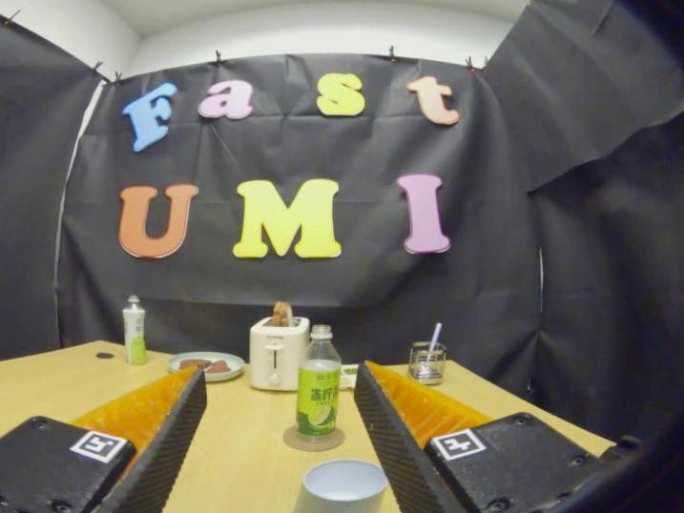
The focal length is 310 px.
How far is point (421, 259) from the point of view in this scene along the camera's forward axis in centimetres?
96.6

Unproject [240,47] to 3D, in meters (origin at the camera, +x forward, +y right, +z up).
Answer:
(1.121, -0.439, 1.206)

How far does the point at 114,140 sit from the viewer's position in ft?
3.03

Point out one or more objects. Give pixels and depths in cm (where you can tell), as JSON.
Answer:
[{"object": "glass", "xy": [427, 360]}, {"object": "plate", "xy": [206, 365]}, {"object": "coaster", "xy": [316, 444], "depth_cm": 37.3}, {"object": "desk", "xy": [237, 468], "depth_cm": 28.2}, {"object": "cup", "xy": [341, 495]}, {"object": "white toaster", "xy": [279, 353], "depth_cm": 59.8}]

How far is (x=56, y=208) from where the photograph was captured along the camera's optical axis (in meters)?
0.79

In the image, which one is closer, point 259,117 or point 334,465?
point 334,465

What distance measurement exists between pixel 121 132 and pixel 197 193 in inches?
21.28

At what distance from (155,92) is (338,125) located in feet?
2.72

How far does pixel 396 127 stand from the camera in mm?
1024

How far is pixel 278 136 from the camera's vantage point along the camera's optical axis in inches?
38.87

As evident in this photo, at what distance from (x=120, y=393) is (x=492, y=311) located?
108.7cm

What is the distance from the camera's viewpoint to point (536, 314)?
36.57 inches

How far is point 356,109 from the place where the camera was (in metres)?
1.03

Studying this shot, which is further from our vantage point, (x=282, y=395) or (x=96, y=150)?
(x=96, y=150)

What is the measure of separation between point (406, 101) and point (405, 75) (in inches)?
7.41

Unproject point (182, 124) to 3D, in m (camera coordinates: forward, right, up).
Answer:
(0.963, -0.592, 0.592)

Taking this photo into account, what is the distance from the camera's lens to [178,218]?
3.017 ft
